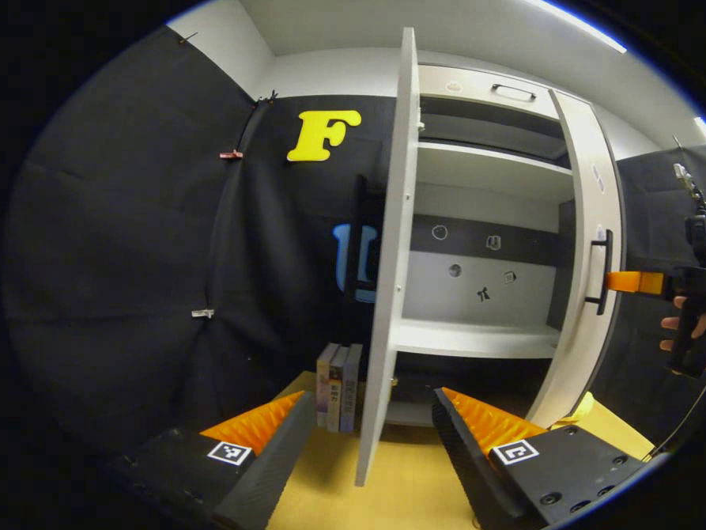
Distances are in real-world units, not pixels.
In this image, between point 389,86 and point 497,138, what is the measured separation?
0.732 meters

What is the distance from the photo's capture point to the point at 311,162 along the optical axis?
38.37 inches

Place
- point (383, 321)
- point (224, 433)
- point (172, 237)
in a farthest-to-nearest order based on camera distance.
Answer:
point (172, 237), point (383, 321), point (224, 433)

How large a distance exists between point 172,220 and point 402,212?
2.697 feet

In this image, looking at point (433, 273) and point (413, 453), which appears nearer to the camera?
point (413, 453)

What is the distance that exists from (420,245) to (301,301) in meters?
0.518

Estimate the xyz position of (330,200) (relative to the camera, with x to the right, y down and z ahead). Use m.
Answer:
(-0.090, -0.289, 0.967)

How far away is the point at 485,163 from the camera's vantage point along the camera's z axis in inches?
19.05

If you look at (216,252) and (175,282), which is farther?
(216,252)

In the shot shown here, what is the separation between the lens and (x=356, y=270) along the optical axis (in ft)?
3.057

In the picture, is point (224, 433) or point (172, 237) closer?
point (224, 433)

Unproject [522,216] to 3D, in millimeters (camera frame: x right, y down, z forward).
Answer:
(526, -181, 648)

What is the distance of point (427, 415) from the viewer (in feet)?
1.473

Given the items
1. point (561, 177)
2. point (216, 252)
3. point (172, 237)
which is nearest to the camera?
point (561, 177)

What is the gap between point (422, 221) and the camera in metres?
0.726

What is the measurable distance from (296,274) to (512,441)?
944 mm

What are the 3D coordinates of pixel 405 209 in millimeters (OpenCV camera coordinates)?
(52, -63, 241)

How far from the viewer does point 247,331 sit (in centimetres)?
93.4

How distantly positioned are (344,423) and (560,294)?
2.497 feet

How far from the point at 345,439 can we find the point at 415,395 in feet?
0.772

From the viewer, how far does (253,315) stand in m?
0.952

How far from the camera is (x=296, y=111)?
0.992 meters

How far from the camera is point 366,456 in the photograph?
21.4 centimetres
